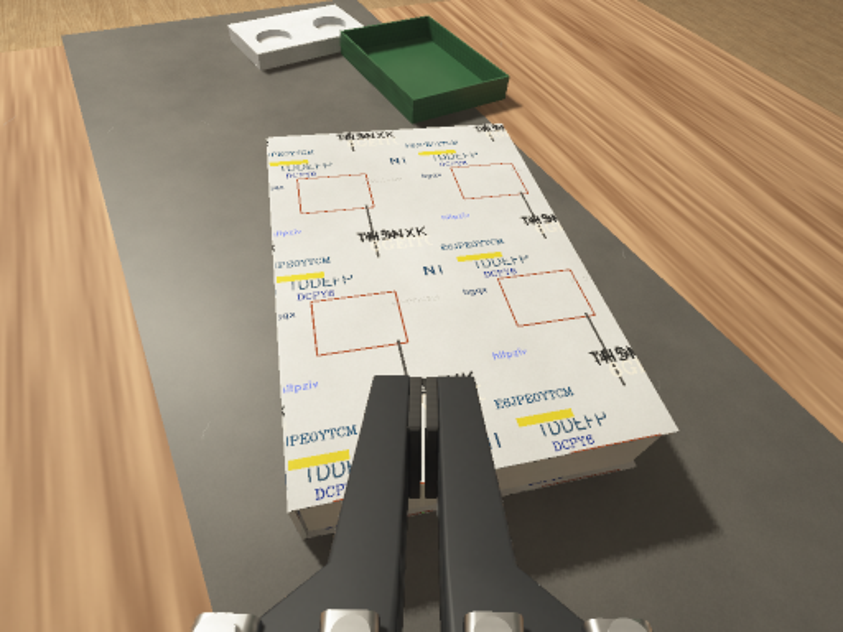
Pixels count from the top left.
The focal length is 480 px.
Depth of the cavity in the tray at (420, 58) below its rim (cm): 1.5 cm
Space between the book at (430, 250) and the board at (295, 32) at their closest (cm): 14.0 cm
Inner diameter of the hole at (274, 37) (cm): 2.7 cm
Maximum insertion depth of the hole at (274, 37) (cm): 0.4 cm
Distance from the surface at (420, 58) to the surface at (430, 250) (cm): 24.6 cm
